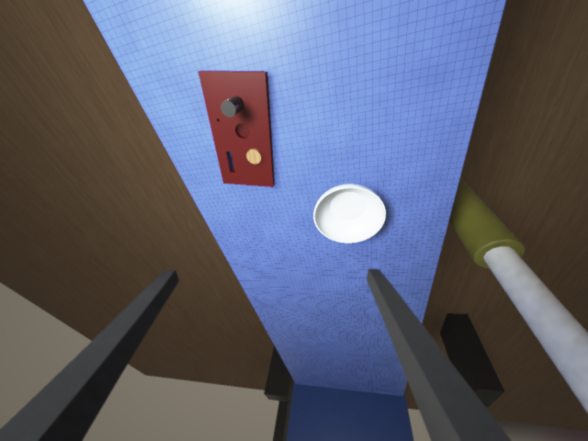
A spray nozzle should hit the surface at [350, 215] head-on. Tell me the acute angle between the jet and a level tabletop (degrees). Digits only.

89

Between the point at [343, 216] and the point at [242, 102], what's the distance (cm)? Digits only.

30.0

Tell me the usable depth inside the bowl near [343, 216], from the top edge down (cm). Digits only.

3.8

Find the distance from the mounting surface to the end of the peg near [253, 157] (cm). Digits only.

0.6

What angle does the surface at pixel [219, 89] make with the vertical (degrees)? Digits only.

90

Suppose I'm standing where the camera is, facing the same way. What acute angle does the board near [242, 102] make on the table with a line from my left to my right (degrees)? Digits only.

90

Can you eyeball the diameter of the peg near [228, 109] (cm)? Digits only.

2.3

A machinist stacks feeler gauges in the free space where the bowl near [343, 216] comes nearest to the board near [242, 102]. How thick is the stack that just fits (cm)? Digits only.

9.7

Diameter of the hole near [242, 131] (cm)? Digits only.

2.7

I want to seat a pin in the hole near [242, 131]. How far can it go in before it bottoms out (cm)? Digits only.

1.0

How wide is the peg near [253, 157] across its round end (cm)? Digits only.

2.8

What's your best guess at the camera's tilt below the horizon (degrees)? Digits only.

51

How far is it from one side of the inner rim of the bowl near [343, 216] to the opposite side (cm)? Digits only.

13.7

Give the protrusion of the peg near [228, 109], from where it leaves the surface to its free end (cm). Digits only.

4.1

